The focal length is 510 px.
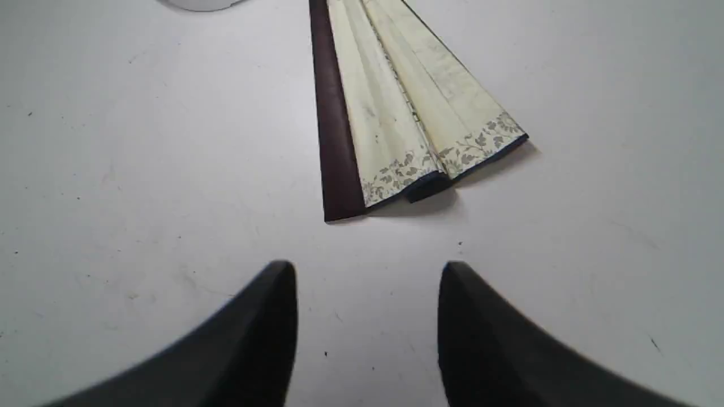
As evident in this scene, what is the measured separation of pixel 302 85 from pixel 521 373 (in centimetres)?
36.6

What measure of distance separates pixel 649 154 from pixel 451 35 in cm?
16.3

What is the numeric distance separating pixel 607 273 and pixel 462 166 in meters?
0.111

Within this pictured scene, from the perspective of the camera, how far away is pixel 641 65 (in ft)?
1.162

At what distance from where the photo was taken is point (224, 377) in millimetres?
68

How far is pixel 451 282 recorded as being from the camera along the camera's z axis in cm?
10.5

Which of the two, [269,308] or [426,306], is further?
[426,306]

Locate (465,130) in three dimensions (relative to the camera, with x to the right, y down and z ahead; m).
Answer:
(0.070, -0.033, 0.365)

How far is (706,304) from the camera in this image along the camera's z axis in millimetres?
294

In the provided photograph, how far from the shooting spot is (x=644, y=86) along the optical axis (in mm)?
348

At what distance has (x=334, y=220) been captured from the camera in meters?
0.365

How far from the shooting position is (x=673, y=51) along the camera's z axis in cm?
35.3

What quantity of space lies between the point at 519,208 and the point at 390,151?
95mm

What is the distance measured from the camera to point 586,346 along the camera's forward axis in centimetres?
30.1

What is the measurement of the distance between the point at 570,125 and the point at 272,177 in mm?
217

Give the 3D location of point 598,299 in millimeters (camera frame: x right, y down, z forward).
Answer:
(137, 73, 308)

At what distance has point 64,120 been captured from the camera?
18.08 inches

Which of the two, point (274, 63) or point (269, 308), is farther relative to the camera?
point (274, 63)

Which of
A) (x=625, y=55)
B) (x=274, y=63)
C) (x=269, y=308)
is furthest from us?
(x=274, y=63)

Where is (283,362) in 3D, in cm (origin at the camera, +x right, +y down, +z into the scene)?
(-1.7, 3.7, 10.4)

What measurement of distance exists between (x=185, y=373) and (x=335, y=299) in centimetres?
28.2

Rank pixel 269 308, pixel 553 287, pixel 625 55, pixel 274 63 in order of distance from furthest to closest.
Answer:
pixel 274 63 > pixel 625 55 > pixel 553 287 > pixel 269 308
